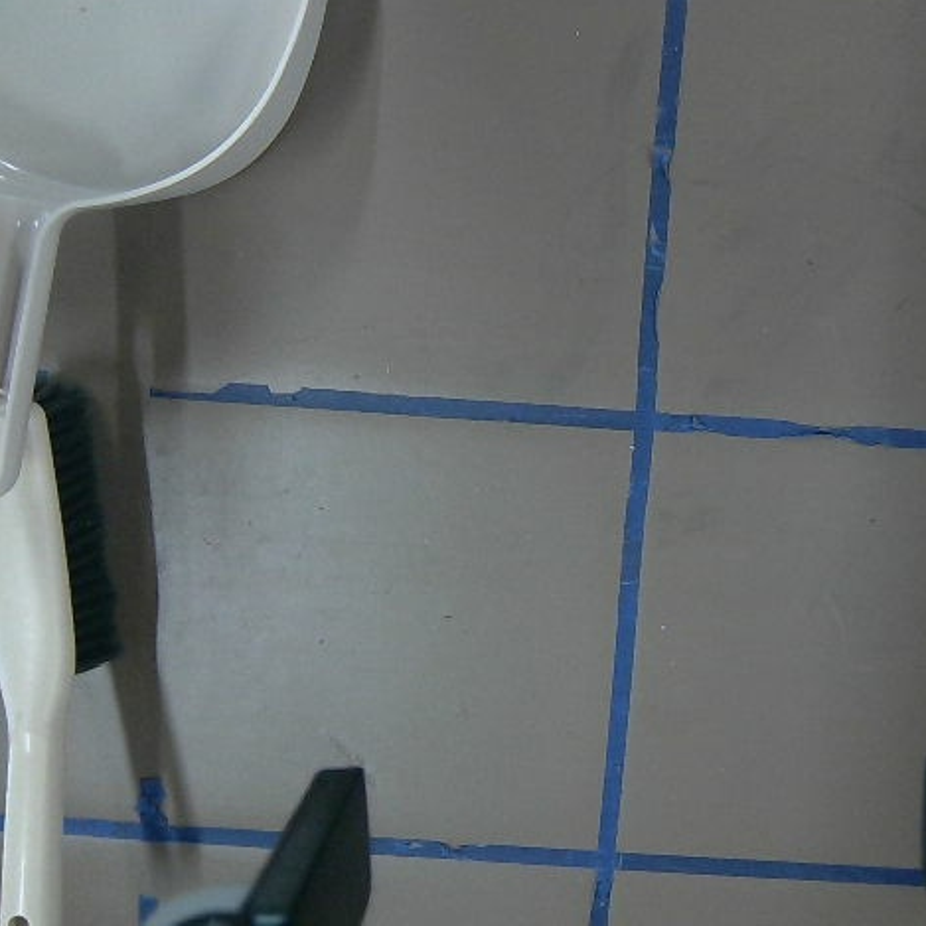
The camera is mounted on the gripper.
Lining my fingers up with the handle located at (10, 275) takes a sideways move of 24.8 centimetres left.
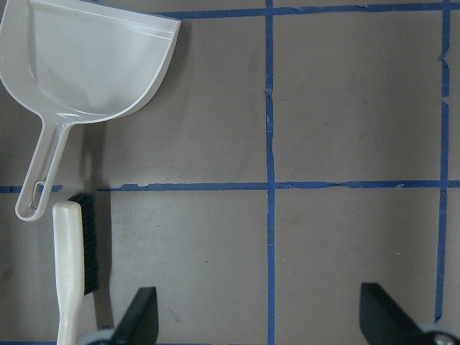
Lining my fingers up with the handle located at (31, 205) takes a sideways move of 25.5 centimetres left.
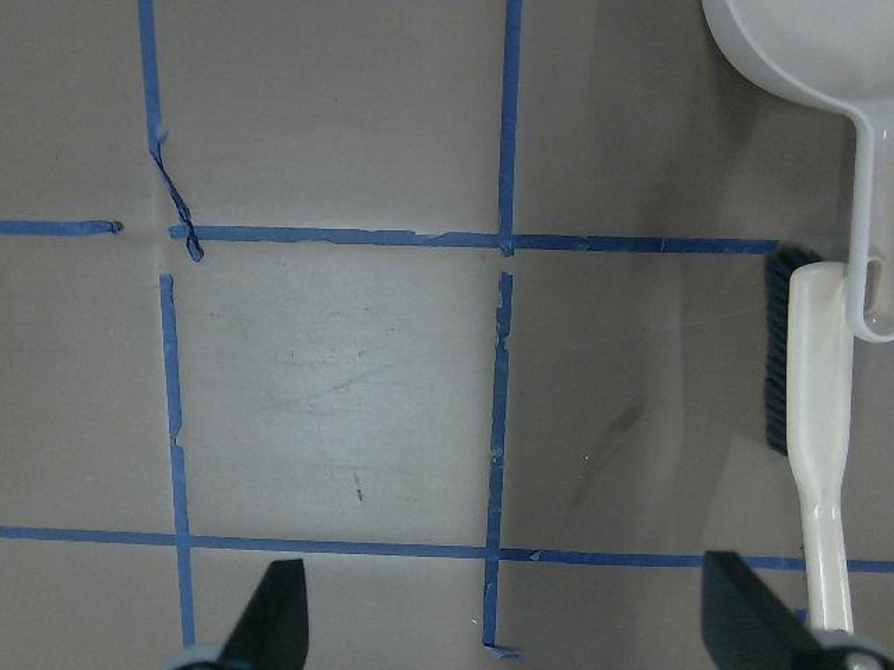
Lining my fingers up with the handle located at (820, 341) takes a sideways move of 21.4 centimetres right.
